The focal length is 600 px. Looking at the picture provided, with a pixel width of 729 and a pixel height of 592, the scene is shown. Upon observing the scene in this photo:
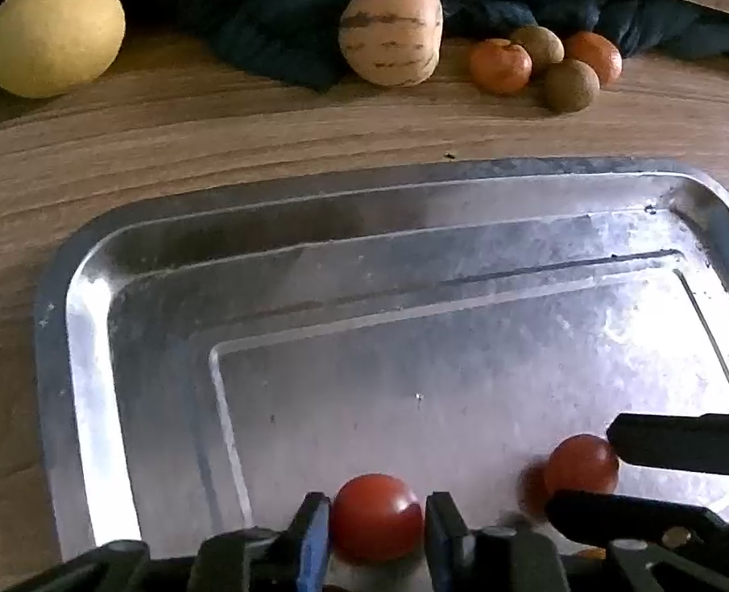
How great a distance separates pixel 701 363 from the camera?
0.221 meters

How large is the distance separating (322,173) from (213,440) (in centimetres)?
10.0

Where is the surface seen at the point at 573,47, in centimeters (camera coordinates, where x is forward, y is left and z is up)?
(28.4, -10.8, 13.3)

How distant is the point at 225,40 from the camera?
0.246 meters

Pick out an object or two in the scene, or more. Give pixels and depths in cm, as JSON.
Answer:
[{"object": "lemon", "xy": [52, 36], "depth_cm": 19.8}, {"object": "striped round fruit", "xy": [392, 32], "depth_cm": 22.4}, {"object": "steel tray", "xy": [133, 320], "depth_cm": 18.5}]

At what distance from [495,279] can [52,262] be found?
6.12 inches

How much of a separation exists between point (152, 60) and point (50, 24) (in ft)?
0.195

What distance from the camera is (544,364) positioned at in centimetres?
20.6

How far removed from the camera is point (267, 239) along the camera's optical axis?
205 millimetres

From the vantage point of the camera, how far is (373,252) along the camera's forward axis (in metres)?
0.214

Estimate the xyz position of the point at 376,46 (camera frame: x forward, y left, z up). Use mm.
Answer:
(229, -4, 102)

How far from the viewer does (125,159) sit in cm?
22.0

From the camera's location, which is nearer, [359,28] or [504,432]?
[504,432]

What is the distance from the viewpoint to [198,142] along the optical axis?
0.230 metres

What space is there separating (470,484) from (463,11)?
0.748 feet

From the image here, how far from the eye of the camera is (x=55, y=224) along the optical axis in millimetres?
200

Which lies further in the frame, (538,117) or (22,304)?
(538,117)

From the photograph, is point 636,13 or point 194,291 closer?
point 194,291
